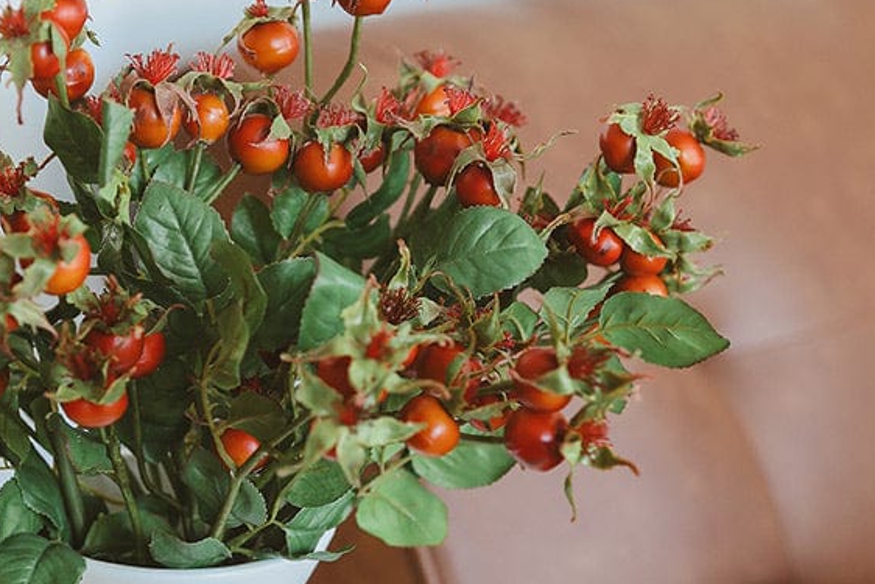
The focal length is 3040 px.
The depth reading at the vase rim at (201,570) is 4.2ft.
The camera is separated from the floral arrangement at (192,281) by 4.1ft.
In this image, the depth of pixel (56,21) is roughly 3.9ft.
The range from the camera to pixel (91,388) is 3.9ft.
